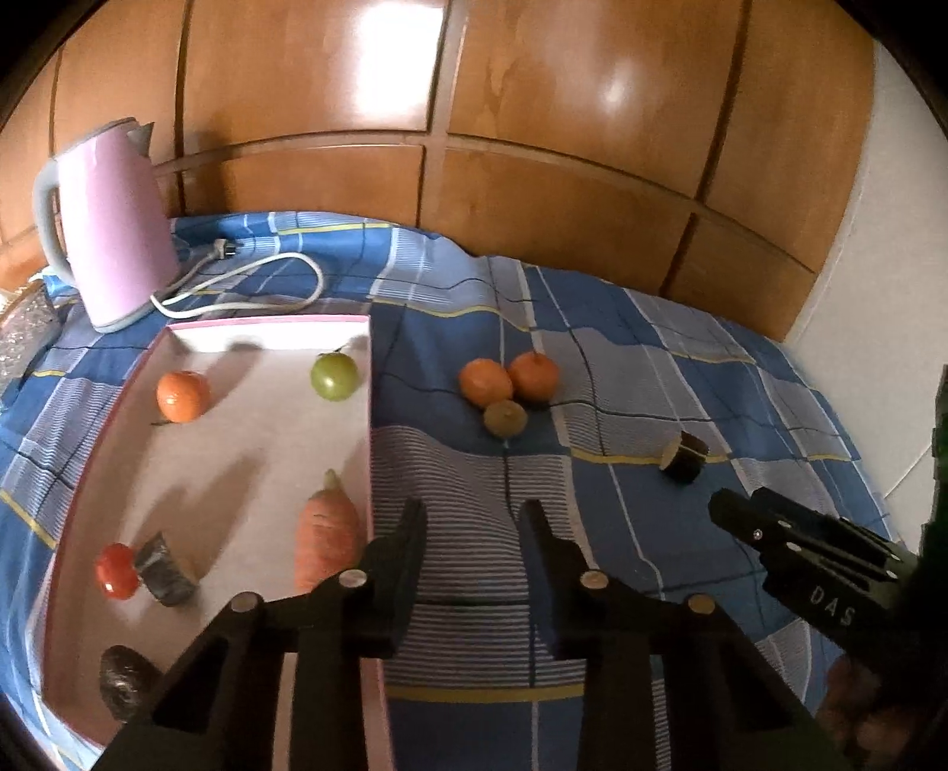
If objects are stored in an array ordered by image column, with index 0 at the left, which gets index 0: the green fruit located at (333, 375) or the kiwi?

the green fruit

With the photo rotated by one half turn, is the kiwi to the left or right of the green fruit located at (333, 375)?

left

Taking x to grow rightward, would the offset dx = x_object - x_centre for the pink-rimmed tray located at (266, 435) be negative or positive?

negative

